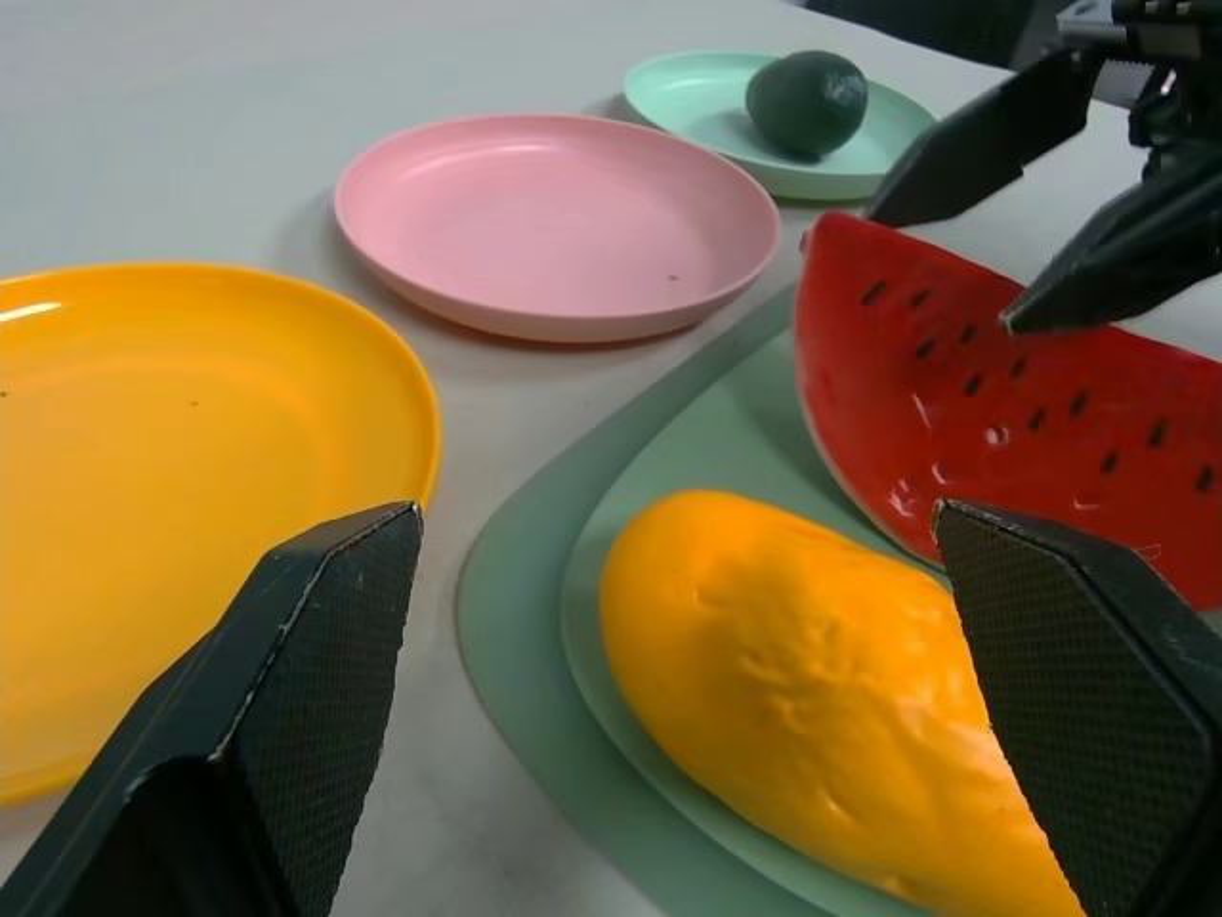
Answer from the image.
The true width of the avocado near (808,100) is 6.6 centimeters.
The z-distance from the camera to the avocado near (808,100) is 41.0 centimeters.
